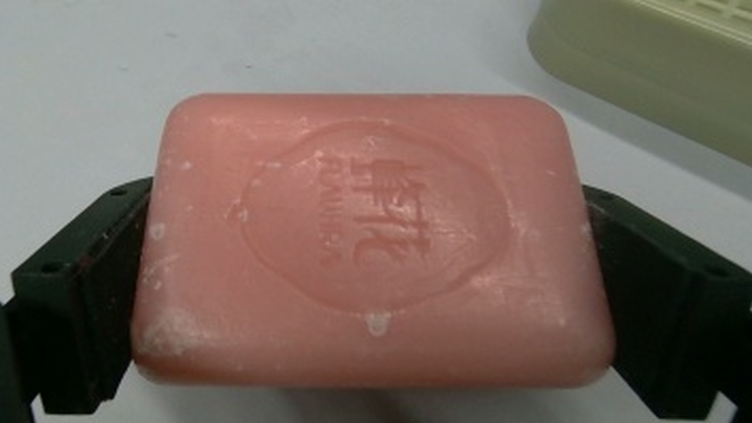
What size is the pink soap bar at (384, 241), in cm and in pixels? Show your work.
True span ≈ 7.1 cm
Edge pixels: (145, 241), (591, 241)
Span in the image = 591 - 145 = 446 px
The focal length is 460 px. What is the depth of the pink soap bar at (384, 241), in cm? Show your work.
Depth = focal length · true span / span in the image = 460 · 7.1 / 446 = 7.3 cm
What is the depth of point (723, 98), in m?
0.121
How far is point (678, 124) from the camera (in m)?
0.133
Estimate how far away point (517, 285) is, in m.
0.068
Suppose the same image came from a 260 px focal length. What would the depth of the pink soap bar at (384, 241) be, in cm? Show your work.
Depth = focal length · true span / span in the image = 260 · 7.1 / 446 = 4.1 cm
